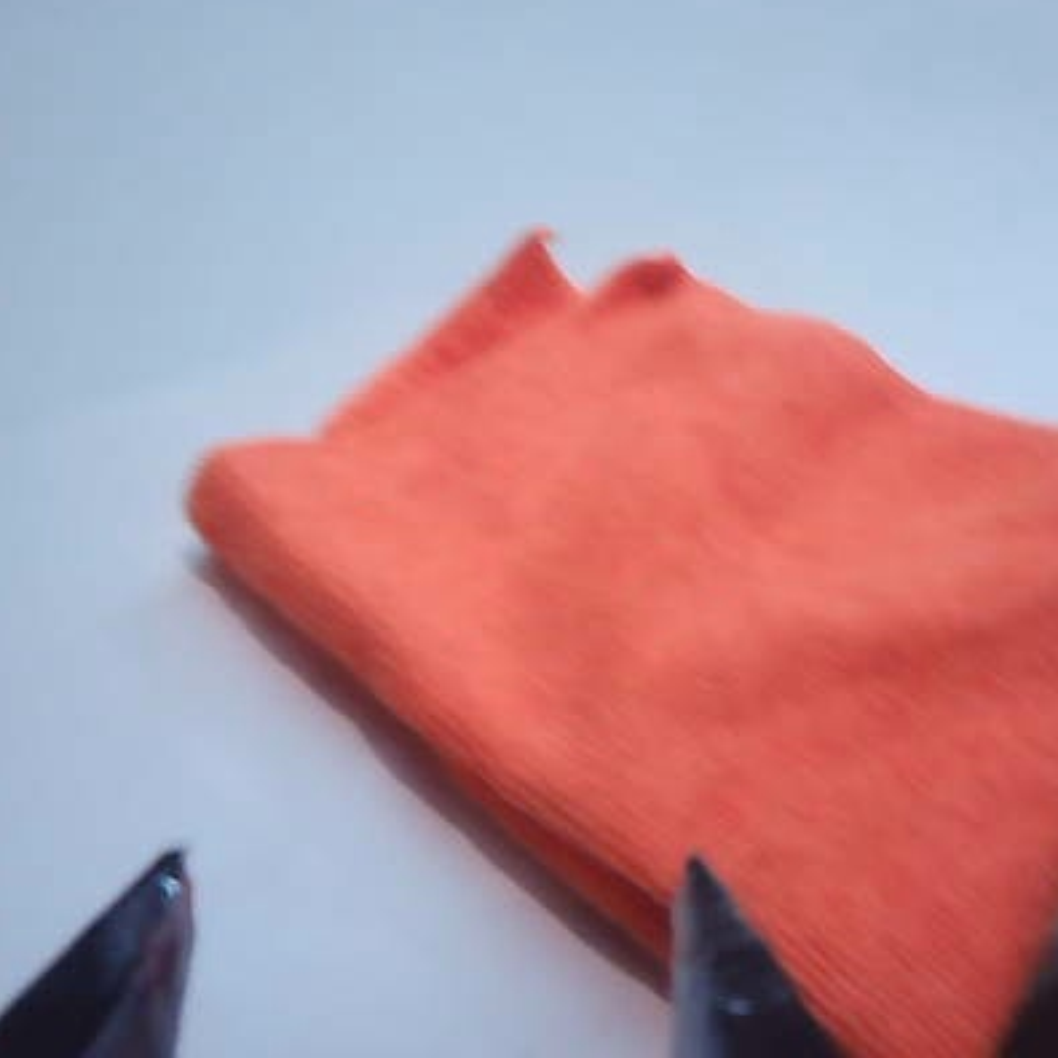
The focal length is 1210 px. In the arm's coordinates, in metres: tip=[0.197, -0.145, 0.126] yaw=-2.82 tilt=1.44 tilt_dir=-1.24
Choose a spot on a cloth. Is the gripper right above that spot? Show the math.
Cloth: at (740, 606)
Where the gripper would land: below the picture
Offset right in the picture ≈ 0.041 m
Offset up in the picture ≈ 0.115 m
Picture right, in the arm's axes = (cos(yaw), sin(yaw)) = (cos(-2.82), sin(-2.82)) = (-0.949, -0.316)
Picture up, in the arm's axes = (-sin(yaw), cos(yaw)) = (0.316, -0.949)
Move = offset right · picture right + offset up · picture up = 0.041 · (-0.949, -0.316) + 0.115 · (0.316, -0.949) = (-0.003, -0.122) m
Target = tip + move = (0.197, -0.145) + (-0.003, -0.122) = (0.194, -0.267) m
Distance to move = √((-0.003)² + (-0.122)²) = 0.122 m
Lined up (within 0.02 m)? 0.122 ≥ 0.02, so no
